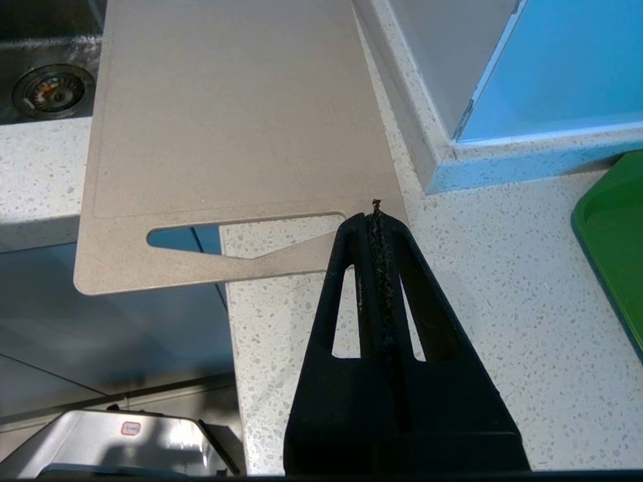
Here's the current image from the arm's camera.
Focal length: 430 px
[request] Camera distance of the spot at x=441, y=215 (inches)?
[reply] The depth is 12.9 in.
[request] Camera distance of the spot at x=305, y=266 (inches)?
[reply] The depth is 11.9 in.
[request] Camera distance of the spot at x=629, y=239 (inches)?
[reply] The depth is 12.9 in.
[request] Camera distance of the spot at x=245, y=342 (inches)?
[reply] The depth is 11.0 in.
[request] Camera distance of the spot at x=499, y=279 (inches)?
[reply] The depth is 12.0 in.
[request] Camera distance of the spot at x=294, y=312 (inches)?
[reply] The depth is 11.4 in.
